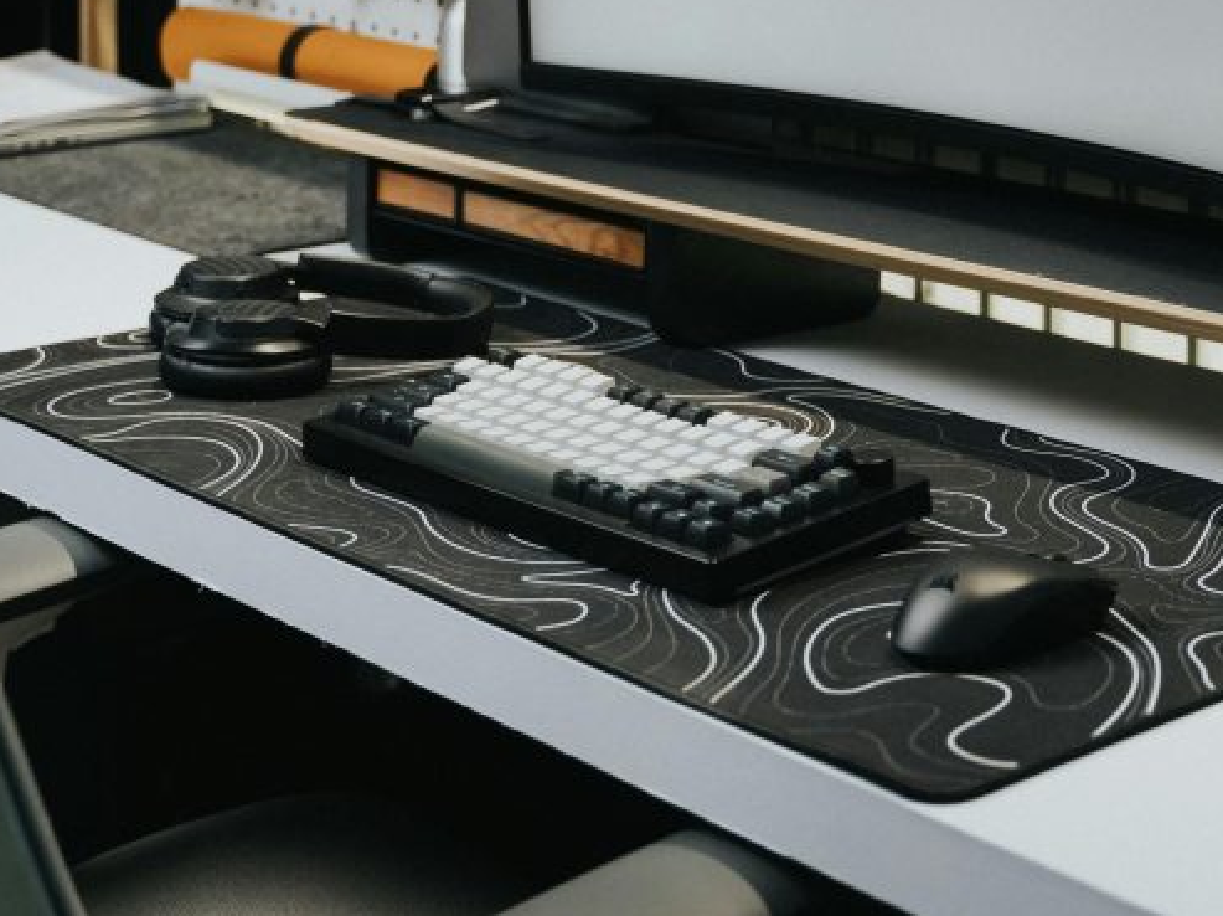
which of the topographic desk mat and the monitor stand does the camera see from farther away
The monitor stand.
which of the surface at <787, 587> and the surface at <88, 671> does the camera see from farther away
The surface at <88, 671>.
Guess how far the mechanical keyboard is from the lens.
2.17 m.
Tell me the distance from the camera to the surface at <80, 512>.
2.33 m.
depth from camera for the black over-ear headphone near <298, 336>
2.45 m.
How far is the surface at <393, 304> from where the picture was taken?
2.57 m.
